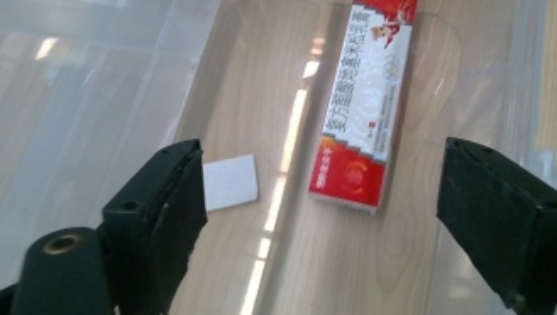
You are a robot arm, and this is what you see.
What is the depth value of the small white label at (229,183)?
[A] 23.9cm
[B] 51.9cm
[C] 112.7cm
A
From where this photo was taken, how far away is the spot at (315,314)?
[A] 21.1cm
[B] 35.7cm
A
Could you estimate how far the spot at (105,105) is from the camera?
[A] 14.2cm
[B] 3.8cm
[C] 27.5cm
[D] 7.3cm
C
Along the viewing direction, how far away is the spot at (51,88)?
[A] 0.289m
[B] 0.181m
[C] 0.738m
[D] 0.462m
A
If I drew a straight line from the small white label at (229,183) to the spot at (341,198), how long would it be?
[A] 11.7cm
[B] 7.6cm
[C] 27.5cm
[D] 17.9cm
B
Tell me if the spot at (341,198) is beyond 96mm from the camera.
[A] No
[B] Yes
B
